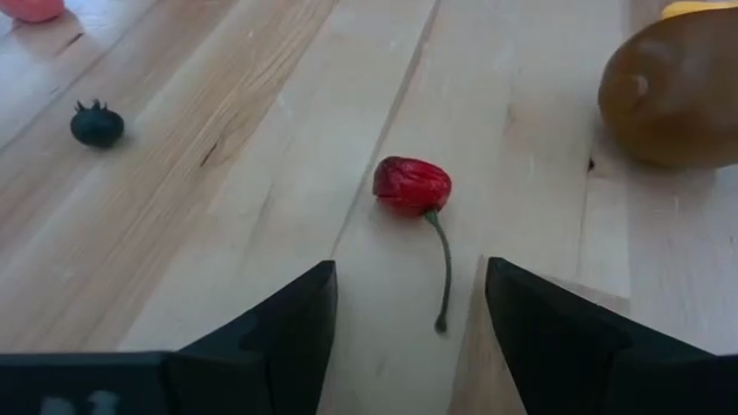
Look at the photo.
[request] Judging by depth only, is the little red berry @ column 413, row 184 nearer to the viewer than the point at column 271, row 119? Answer yes or no.
[reply] yes
[request] Tell me how much more distant the point at column 382, row 33 is than the point at column 524, row 300. Give it in inches.
[reply] 4 in
[request] Need to know how much deeper the point at column 193, row 126 is than the point at column 164, row 392. Give it in inches.
[reply] 4 in
[request] I want to know how far the point at column 271, row 119 is from the dark berry @ column 98, row 124. Give it in inches.
[reply] 2 in
